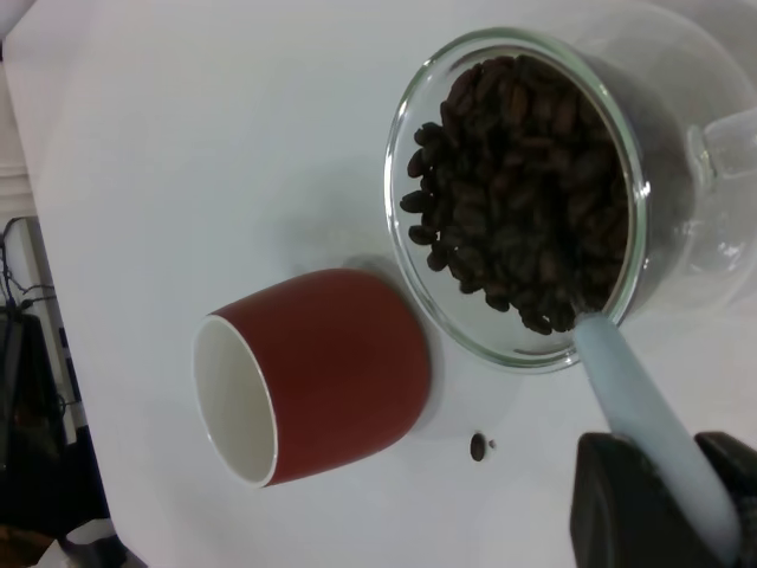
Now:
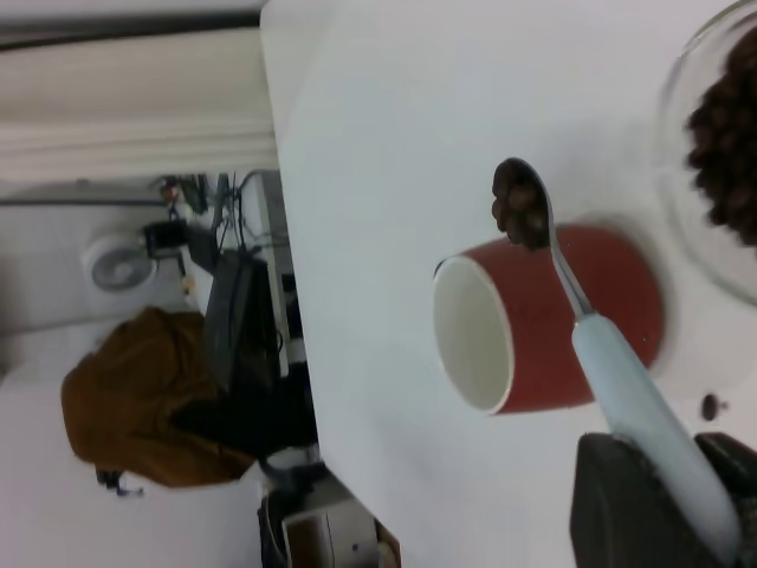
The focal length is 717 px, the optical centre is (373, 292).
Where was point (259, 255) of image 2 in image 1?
[30, 309]
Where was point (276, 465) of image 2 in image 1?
[76, 541]
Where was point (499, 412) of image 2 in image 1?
[270, 483]
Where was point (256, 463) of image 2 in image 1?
[55, 542]
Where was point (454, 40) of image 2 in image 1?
[204, 79]
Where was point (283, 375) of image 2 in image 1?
[70, 442]
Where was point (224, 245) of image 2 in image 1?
out of view
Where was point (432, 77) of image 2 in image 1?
[186, 117]
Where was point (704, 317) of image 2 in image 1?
[465, 358]
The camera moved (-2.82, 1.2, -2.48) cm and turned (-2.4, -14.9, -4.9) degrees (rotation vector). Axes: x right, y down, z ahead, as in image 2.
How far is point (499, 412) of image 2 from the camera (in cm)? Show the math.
Same point in image 1: (270, 483)
Lens distortion: small
With the camera's turn undone = (270, 483) rotated by (2.4, 14.9, 4.9) degrees = (443, 449)
Parallax in x = 443 − 499 = -56 px
Pixels from centre = 443 − 373 = 70 px
Depth = (focal length × move right − pixels from centre × move ahead) / parallax = (717 × (-2.82) − 70 × (-2.48)) / (-56) = (-2021.94 − (-173.6)) / (-56) = -1848.34 / (-56) = 33.0 cm
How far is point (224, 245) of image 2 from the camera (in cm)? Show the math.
Same point in image 1: out of view, so can't triangulate
Estimated depth ≈ 171.4 cm
